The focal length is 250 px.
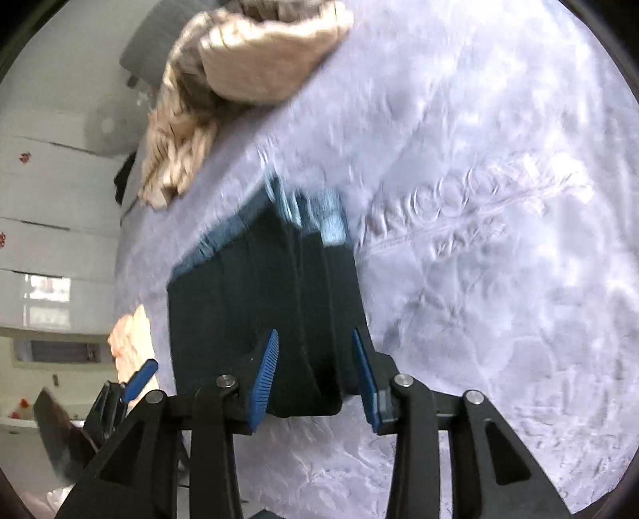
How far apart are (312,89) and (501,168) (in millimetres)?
234

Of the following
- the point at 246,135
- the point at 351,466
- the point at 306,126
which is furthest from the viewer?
the point at 246,135

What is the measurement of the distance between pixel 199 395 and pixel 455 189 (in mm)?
194

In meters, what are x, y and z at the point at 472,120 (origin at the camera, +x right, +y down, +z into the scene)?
(0.123, -0.120, 0.136)

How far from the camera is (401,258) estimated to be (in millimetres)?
177

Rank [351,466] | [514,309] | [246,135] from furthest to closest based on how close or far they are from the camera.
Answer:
[246,135] → [351,466] → [514,309]

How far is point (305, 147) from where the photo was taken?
229mm

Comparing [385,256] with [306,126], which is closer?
[385,256]

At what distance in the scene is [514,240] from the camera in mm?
124

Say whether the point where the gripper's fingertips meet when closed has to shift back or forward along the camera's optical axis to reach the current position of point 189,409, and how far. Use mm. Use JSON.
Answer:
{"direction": "back", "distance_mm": 63}

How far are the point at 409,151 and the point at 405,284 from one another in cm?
10.7

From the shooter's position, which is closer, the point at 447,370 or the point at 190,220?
the point at 447,370

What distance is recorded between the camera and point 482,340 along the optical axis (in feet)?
0.410

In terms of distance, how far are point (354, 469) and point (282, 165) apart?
30.7 centimetres

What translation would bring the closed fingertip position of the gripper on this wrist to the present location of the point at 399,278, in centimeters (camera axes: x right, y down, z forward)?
(6.2, -3.3, 4.7)

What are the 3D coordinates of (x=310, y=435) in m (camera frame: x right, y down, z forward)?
(-0.005, 0.150, 0.193)

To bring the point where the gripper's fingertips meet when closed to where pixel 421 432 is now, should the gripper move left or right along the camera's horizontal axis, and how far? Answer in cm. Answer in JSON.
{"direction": "right", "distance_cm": 2.8}

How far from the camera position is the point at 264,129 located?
11.42 inches

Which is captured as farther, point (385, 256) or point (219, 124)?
point (219, 124)

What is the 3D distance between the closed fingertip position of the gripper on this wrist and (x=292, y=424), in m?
0.137

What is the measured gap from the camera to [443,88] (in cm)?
14.7

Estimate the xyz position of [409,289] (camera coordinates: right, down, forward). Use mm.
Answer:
(68, 12, 171)

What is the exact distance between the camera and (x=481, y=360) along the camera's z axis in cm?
12.0

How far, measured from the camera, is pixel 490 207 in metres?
0.137

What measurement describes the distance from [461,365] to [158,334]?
1.705 feet

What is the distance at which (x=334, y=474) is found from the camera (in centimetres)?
17.6

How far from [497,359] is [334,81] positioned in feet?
1.015
